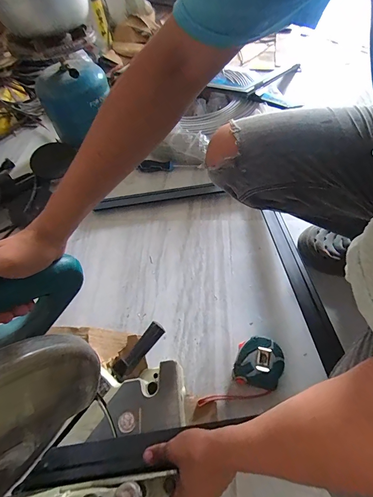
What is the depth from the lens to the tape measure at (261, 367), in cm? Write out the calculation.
Edge pixels: (267, 338), (253, 387)
Physical size across the view ≈ 9.1 cm
Apparent size = √((267 - 253)² + (387 - 338)²) = 51 px
Focal length ≈ 290 px
Depth = focal length × physical size / apparent size = 290 × 9.1 / 51 = 51.7 cm
